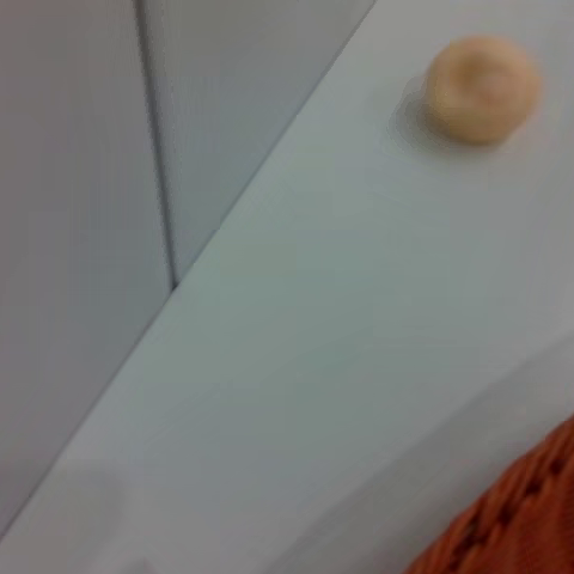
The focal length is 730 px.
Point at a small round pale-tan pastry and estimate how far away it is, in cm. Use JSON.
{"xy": [483, 87], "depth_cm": 40.7}
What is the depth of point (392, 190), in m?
0.415
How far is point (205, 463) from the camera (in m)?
0.336
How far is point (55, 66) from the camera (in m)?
0.198
